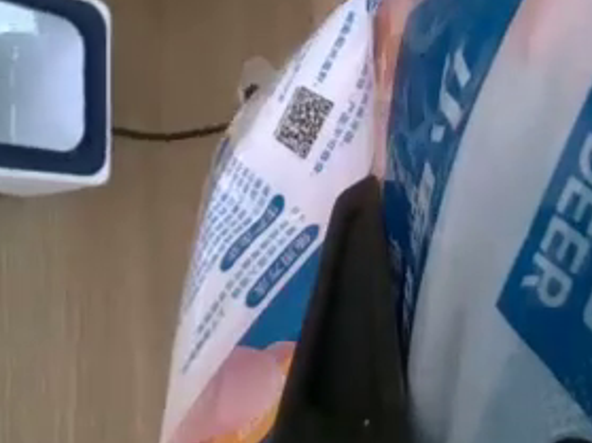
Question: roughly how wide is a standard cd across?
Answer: a standard cd is about 12 centimetres across.

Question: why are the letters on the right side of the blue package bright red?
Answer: the letters on the right aren't red, they're white or pale on a blue background.

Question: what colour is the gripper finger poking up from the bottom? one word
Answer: black

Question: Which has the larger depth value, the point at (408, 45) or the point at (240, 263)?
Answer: the point at (240, 263)

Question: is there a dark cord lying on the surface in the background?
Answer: yes, there's a dark cord there

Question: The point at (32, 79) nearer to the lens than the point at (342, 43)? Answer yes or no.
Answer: no

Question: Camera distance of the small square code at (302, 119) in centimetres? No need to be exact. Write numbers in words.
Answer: thirteen centimetres

